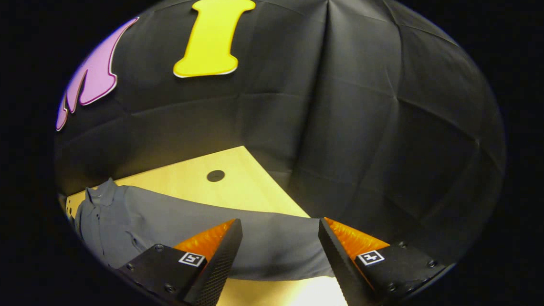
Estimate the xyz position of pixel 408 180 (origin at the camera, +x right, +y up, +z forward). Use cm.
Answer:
(41.7, -9.4, 32.5)

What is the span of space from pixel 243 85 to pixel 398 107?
19.47 inches

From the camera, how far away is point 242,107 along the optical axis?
454 millimetres

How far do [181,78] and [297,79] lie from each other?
35.3 cm

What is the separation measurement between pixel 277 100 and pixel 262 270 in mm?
517

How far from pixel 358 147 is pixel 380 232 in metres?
0.38

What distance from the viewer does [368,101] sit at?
0.39 metres

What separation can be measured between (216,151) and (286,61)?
0.42m

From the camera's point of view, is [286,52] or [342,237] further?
[286,52]

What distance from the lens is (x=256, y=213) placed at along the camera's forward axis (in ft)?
0.93

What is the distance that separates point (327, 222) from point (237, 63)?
1.446 ft

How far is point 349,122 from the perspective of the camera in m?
0.42

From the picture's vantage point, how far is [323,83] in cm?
42.9

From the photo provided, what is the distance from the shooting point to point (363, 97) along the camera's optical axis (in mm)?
386

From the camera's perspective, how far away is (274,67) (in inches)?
16.12

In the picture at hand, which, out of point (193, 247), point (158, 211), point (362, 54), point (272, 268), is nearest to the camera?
point (193, 247)

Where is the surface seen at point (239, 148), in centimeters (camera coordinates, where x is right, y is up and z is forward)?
(-11.8, 2.0, 54.3)

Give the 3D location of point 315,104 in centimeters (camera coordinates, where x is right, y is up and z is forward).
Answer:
(14.2, 18.3, 47.4)

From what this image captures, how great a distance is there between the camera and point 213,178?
0.39 metres

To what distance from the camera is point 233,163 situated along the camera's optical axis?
45.3 cm

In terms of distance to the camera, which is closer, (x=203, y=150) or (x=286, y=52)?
(x=286, y=52)

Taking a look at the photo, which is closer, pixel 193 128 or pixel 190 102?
pixel 190 102

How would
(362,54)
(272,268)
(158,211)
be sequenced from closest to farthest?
1. (272,268)
2. (158,211)
3. (362,54)
